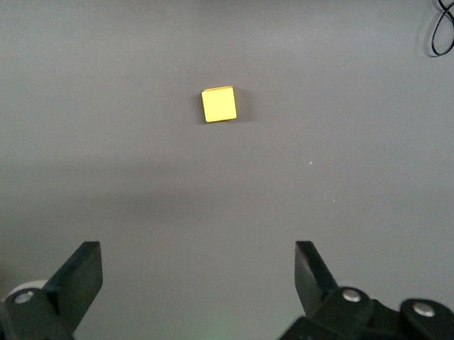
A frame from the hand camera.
[request] How wide do my fingers need to spread to hold the block seen at (x=219, y=104)?
[reply] 0.058 m
